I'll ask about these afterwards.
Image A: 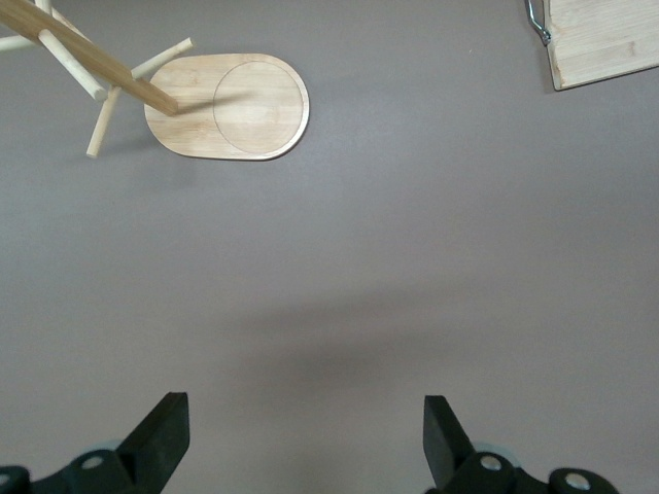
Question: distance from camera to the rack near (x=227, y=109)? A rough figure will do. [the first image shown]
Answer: 0.53 meters

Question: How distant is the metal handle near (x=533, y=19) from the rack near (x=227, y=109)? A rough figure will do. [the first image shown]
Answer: 0.41 meters

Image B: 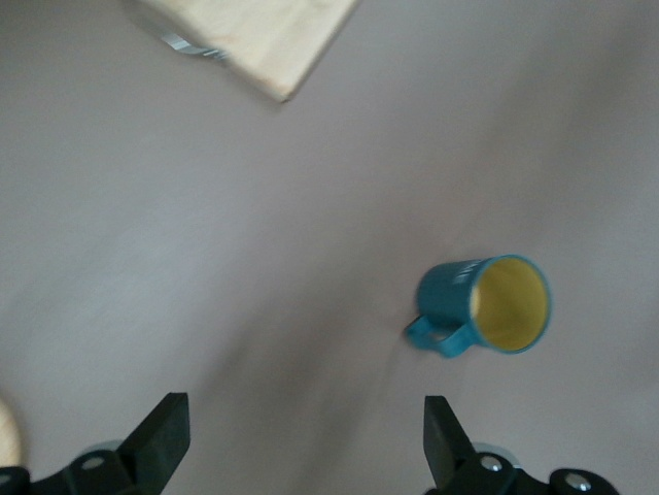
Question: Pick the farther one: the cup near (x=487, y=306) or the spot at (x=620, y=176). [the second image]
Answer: the spot at (x=620, y=176)

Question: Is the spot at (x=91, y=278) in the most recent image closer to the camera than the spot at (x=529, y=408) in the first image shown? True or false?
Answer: true

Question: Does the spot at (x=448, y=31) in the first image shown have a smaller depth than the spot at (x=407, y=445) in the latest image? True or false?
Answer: false

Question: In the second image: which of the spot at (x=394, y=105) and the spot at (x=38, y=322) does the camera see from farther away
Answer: the spot at (x=394, y=105)

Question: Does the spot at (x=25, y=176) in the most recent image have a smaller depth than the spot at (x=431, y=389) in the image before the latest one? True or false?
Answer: true

